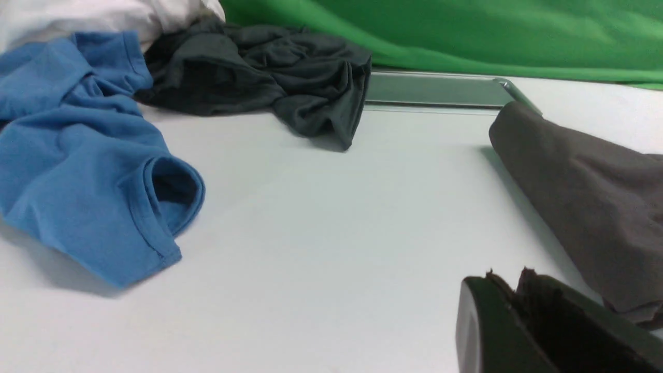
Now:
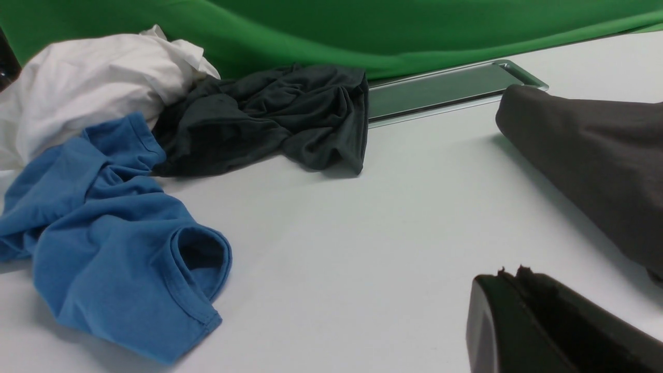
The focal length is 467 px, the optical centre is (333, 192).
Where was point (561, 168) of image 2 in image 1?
[543, 189]
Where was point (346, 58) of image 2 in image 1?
[356, 36]
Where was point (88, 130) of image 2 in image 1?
[77, 36]
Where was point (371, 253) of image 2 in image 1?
[344, 227]
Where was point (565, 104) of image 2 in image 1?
[560, 130]
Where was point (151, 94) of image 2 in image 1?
[152, 17]
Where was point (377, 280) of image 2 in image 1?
[347, 254]
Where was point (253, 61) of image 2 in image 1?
[262, 14]
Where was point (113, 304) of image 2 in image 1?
[71, 214]
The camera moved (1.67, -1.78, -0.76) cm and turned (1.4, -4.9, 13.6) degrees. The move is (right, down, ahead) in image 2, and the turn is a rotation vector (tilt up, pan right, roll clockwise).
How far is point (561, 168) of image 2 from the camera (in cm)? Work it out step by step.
Match in image 1: (543, 189)
Lens distortion: small
With the camera's turn undone = (543, 189) rotated by (-1.4, 4.9, -13.6) degrees = (587, 144)
Parallax in x = 587 - 561 = 26 px
Pixels from centre = 587 - 333 = 254 px
Depth = (focal length * move right - pixels from centre * move ahead) / parallax = (467 * 1.67 - 254 * (-0.76)) / 26 = (779.89 - (-193.04)) / 26 = 972.93 / 26 = 37.4 cm
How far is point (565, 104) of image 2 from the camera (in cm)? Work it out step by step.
Match in image 1: (560, 130)
Lens distortion: small
With the camera's turn undone = (560, 130) rotated by (-1.4, 4.9, -13.6) degrees = (589, 80)
Parallax in x = 589 - 565 = 24 px
Pixels from centre = 589 - 333 = 256 px
Depth = (focal length * move right - pixels from centre * move ahead) / parallax = (467 * 1.67 - 256 * (-0.76)) / 24 = (779.89 - (-194.56)) / 24 = 974.45 / 24 = 40.6 cm
